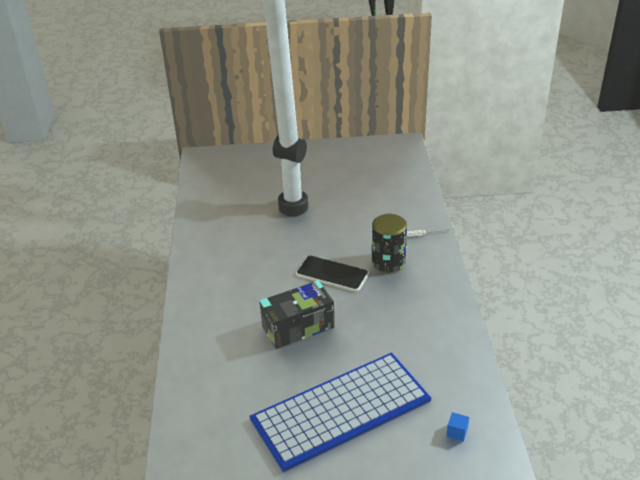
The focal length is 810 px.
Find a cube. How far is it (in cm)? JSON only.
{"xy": [457, 426], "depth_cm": 137.7}
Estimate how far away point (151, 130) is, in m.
3.544
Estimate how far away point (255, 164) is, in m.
2.095
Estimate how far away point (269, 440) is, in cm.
138.7
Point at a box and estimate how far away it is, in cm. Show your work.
Pixel: (297, 314)
Opposite edges: (262, 326), (333, 302)
Size in the image = √((333 − 262)² + (326 − 302)²) = 75 px
Real size ≈ 15.0 cm
Distance from the camera = focal length × real size ÷ size in the image = 810 × 15.0 ÷ 75 = 162.0 cm
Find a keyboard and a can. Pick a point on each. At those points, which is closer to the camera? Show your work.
Keyboard: pixel (338, 410), depth ≈ 143.4 cm
Can: pixel (389, 243), depth ≈ 168.8 cm
Comparison: 143.4 < 168.8
Answer: keyboard
